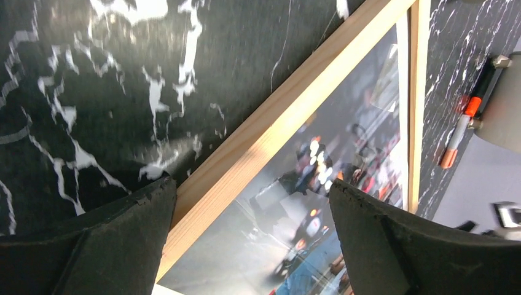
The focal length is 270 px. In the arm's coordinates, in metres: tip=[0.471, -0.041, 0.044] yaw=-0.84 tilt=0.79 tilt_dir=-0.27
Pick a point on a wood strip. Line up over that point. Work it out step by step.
Wood strip: pixel (212, 187)
Going straight down, the gripper lands at: (242, 175)
Gap right in the picture ≈ -0.019 m
Gap up in the picture ≈ 0.000 m
Picture right, in the arm's axes = (cos(yaw), sin(yaw)) = (cos(-0.84), sin(-0.84)) = (0.667, -0.745)
Picture up, in the arm's axes = (-sin(yaw), cos(yaw)) = (0.745, 0.667)
Move = gap right × picture right + gap up × picture up = -0.019 × (0.667, -0.745) + 0.000 × (0.745, 0.667) = (-0.013, 0.014) m
New position = tip + move = (0.471, -0.041) + (-0.013, 0.014) = (0.458, -0.027) m
Length of the move = √((-0.013)² + 0.014²) = 0.019 m
Lined up before moving (within 0.02 m)? 0.019 < 0.02, so yes
